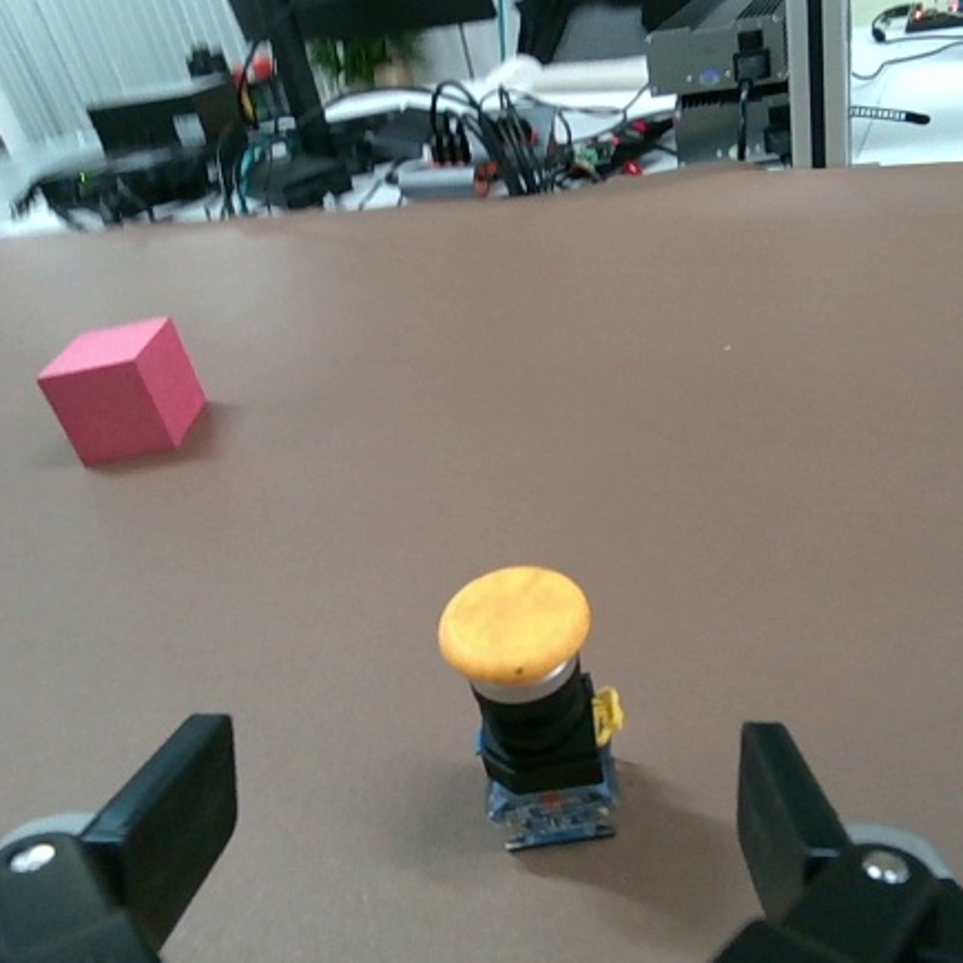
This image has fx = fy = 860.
Query: Under 5.9 cm from my fingertips to the button near (530, 671)? Yes or no?
Result: Yes
